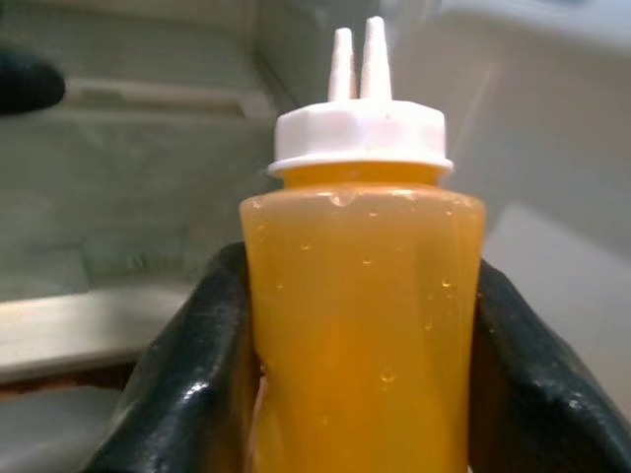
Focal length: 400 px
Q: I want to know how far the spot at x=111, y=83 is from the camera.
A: 0.339 meters.
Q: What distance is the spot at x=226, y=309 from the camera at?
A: 0.064 meters.
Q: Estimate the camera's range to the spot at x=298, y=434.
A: 0.068 meters.
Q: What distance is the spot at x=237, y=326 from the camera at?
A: 0.063 meters.
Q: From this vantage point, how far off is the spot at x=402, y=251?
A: 0.061 meters.
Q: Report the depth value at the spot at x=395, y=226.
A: 0.061 meters.
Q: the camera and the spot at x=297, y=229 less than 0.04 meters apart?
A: No.
